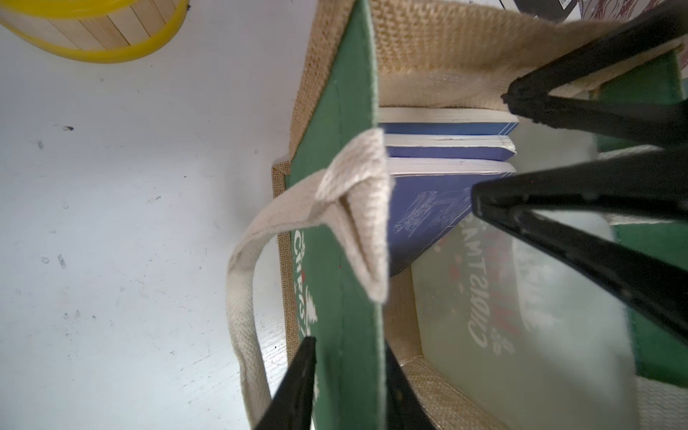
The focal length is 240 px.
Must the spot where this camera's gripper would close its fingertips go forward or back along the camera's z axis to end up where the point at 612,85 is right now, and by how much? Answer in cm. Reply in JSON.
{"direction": "forward", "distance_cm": 2.6}

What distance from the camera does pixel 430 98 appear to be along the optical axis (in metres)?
0.130

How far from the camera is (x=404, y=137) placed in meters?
0.139

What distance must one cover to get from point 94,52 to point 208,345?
0.272 metres

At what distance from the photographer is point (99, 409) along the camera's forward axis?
218 millimetres

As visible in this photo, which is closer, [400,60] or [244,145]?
[400,60]

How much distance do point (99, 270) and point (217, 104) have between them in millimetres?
183

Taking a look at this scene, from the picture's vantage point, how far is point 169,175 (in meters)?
0.238

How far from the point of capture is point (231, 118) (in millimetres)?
257

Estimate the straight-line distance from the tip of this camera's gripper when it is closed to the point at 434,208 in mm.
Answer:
127

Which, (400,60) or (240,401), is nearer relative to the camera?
(400,60)

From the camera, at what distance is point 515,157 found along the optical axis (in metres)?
0.177

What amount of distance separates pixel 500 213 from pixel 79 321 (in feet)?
1.084

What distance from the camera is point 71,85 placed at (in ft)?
0.704

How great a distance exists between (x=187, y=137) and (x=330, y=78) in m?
0.223

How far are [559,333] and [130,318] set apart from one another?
1.169 ft

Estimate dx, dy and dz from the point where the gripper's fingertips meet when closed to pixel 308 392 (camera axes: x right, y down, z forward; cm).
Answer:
(-1.1, 0.3, -2.0)

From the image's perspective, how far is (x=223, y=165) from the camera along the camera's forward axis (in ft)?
0.832

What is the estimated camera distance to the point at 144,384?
22.9 cm

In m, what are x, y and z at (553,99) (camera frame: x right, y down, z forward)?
(0.096, -0.047, 0.109)

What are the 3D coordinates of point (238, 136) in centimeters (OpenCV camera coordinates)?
(-11.1, -7.4, 25.8)

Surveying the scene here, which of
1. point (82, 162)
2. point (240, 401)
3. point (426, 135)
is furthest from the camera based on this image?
point (240, 401)

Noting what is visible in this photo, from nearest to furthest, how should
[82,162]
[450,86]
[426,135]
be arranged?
[450,86] < [426,135] < [82,162]

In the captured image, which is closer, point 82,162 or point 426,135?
point 426,135

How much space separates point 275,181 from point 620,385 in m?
0.297

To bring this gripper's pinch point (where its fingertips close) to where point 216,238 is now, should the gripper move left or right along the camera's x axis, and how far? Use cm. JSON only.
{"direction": "left", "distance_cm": 13.0}

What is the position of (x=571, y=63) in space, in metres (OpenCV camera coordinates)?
(0.092, -0.055, 0.097)
